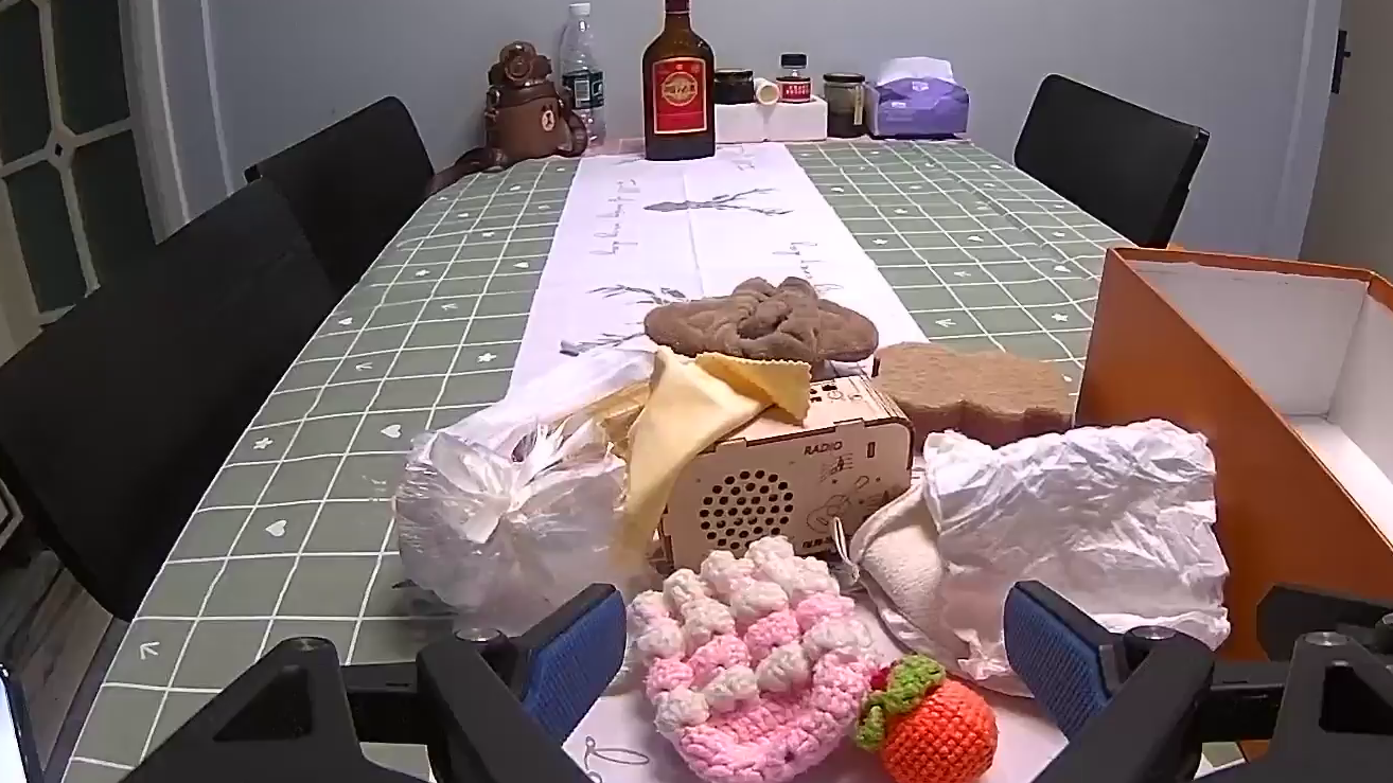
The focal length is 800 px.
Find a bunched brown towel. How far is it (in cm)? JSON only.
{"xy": [763, 326], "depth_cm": 46.7}
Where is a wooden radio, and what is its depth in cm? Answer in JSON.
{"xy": [785, 480], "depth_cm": 34.1}
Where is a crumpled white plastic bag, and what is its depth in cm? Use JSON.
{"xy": [1087, 522], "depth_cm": 29.5}
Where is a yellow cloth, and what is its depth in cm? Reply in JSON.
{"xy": [694, 406], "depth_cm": 32.6}
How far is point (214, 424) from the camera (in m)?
0.440
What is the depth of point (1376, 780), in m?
0.054
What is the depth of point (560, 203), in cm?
86.9
